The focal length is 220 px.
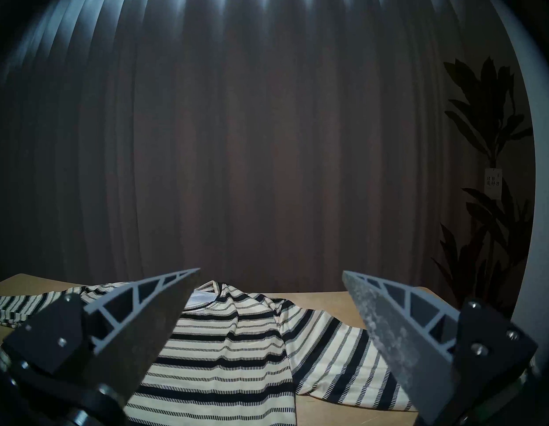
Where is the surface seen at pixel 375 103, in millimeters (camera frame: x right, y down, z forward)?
(483, -522, 959)

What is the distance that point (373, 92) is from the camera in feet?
3.12

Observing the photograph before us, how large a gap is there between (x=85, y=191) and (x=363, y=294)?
140.7 centimetres

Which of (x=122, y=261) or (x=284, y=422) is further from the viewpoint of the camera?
(x=122, y=261)

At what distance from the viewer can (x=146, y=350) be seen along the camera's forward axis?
6.5 centimetres

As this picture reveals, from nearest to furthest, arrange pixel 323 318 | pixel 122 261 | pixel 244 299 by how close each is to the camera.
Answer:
pixel 323 318, pixel 244 299, pixel 122 261

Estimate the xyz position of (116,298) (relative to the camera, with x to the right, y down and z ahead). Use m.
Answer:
(-0.054, 0.030, 0.066)

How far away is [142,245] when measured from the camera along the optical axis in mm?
1057

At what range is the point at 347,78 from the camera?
946 millimetres

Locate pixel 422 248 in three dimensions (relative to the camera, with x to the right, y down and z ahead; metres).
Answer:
(0.770, 0.186, 1.045)

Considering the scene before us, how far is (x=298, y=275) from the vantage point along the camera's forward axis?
3.599 feet

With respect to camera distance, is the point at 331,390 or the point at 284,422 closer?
the point at 284,422

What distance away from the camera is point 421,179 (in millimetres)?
998

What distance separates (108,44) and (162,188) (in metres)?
0.91

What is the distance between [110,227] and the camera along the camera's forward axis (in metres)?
1.04

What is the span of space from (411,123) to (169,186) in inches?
48.46

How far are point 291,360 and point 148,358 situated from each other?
0.27 metres

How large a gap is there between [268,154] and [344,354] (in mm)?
881

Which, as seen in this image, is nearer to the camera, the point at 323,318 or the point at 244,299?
the point at 323,318

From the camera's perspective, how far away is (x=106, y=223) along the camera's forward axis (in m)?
1.03

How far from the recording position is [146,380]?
9.10 inches

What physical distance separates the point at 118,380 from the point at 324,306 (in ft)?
1.38

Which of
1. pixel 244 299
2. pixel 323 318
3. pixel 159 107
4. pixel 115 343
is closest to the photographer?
pixel 115 343
